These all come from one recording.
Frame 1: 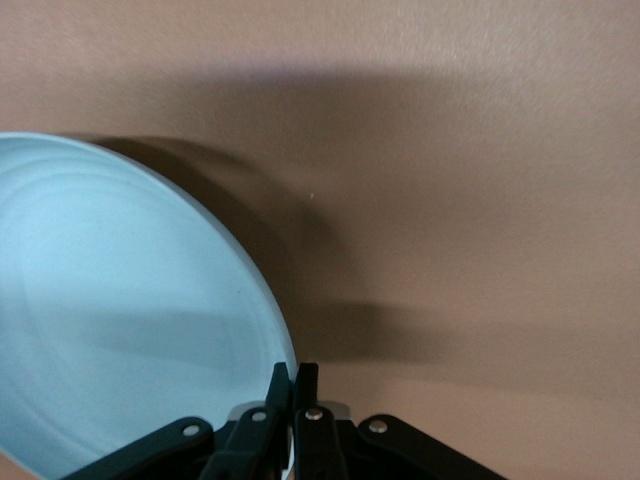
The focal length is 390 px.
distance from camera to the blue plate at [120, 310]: 177 millimetres
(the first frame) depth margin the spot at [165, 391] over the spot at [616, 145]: 56 millimetres
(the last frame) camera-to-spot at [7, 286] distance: 178 millimetres
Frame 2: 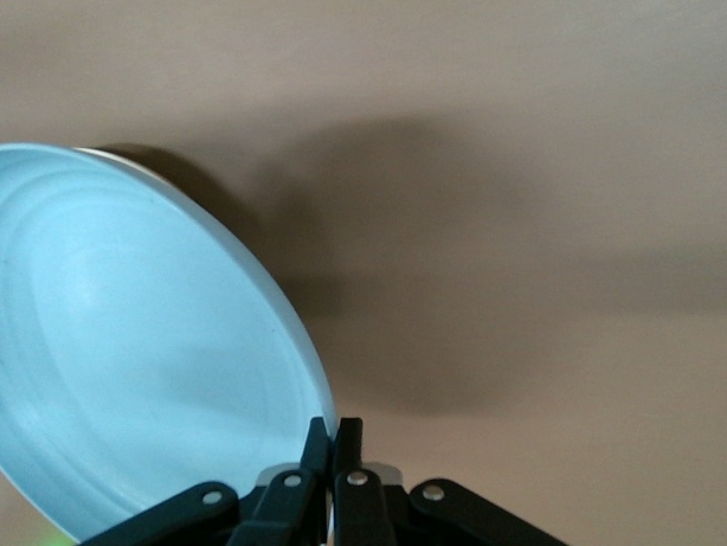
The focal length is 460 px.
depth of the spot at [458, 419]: 285 millimetres
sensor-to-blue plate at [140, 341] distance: 202 millimetres
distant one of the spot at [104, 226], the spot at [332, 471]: the spot at [104, 226]
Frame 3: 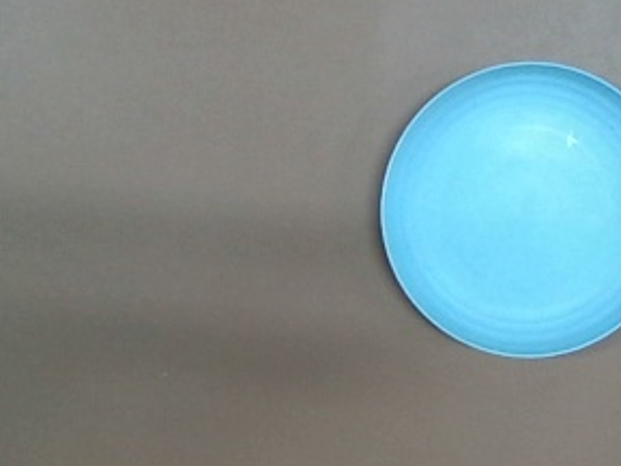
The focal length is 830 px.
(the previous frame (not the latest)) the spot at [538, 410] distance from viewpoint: 269 millimetres
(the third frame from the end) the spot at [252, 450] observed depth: 96 millimetres
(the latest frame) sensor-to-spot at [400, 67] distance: 568 millimetres
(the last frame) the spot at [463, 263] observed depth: 576 millimetres
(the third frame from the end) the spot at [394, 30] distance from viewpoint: 128 millimetres
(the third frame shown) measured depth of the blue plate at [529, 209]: 564 millimetres
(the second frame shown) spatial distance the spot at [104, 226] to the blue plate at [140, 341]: 53 millimetres
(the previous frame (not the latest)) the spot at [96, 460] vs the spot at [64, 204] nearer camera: the spot at [64, 204]
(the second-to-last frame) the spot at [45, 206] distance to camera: 180 millimetres
